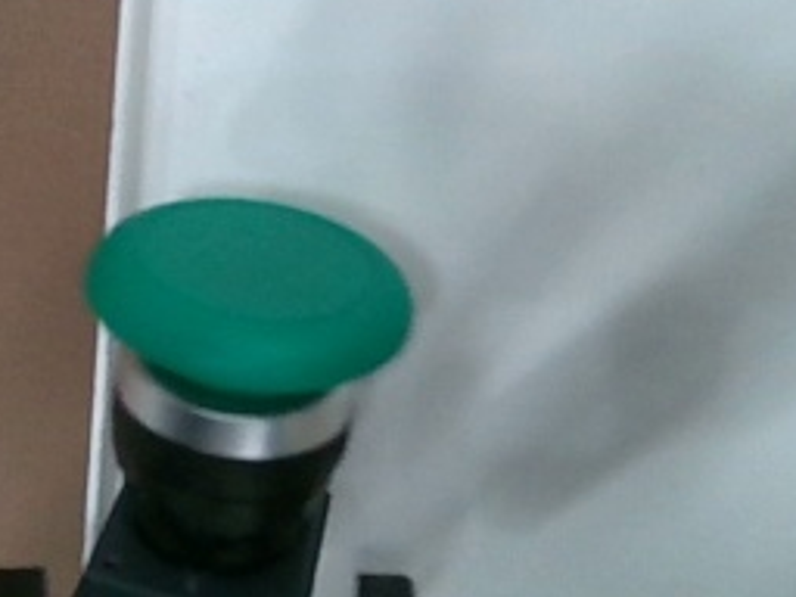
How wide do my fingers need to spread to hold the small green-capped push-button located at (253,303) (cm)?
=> 3.8cm
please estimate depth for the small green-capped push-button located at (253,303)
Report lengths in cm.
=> 14.0cm
